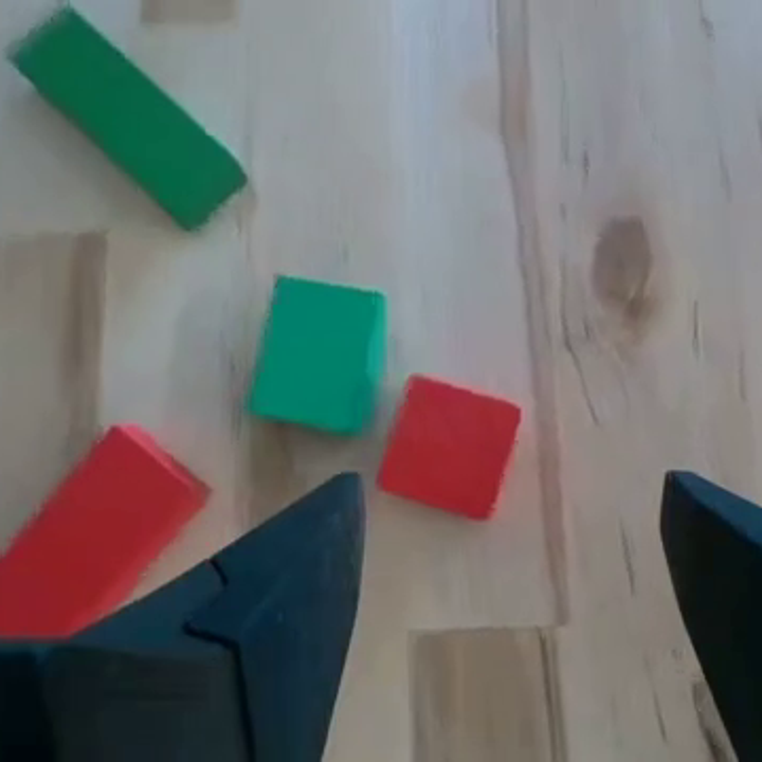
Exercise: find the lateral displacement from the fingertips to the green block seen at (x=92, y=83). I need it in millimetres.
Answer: With respect to the gripper tips, the lateral displacement of the green block seen at (x=92, y=83) is 118 mm left.
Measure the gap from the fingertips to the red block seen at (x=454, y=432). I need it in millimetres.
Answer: Straight-line range from the fingertips to the red block seen at (x=454, y=432): 58 mm.
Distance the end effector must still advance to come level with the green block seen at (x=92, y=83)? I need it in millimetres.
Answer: The approach depth from the fingertips to the green block seen at (x=92, y=83) is about 123 mm.
